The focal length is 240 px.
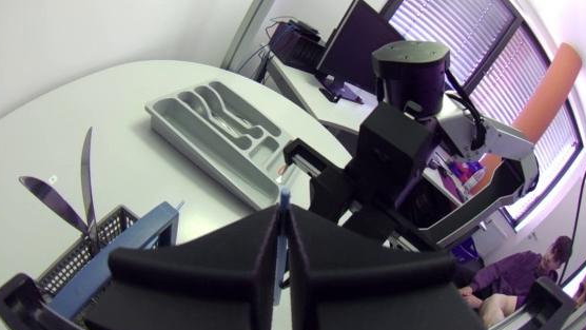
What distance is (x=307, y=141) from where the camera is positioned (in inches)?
31.30

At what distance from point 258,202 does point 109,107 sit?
42.7 centimetres

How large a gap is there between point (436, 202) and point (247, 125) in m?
1.758

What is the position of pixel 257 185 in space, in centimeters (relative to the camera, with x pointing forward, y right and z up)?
(53.0, -7.9, -4.5)

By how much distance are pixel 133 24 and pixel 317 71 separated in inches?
44.05

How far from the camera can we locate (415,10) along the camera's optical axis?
1.713 meters

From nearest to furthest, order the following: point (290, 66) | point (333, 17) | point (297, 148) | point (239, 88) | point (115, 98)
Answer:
point (297, 148)
point (115, 98)
point (239, 88)
point (290, 66)
point (333, 17)

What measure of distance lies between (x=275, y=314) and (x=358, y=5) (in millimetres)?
1242

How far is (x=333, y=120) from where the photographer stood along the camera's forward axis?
1056mm

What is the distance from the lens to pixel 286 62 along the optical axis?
4.160 feet

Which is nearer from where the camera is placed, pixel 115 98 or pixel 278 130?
pixel 115 98

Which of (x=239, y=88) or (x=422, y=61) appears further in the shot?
(x=239, y=88)

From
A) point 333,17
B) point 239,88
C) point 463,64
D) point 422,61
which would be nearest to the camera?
point 422,61

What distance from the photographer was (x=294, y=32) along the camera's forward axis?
3.852 ft

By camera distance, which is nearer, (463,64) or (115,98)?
(115,98)

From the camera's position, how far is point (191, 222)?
0.387 metres

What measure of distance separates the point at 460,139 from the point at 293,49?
47.52 inches

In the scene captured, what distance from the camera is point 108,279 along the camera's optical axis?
102 millimetres

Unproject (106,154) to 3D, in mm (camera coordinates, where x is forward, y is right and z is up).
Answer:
(364, -363, 17)

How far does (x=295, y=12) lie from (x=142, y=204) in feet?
6.402

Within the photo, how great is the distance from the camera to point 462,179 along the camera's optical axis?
177.6 cm

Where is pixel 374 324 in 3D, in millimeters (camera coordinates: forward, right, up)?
(35, 15, -29)

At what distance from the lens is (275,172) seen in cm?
59.4
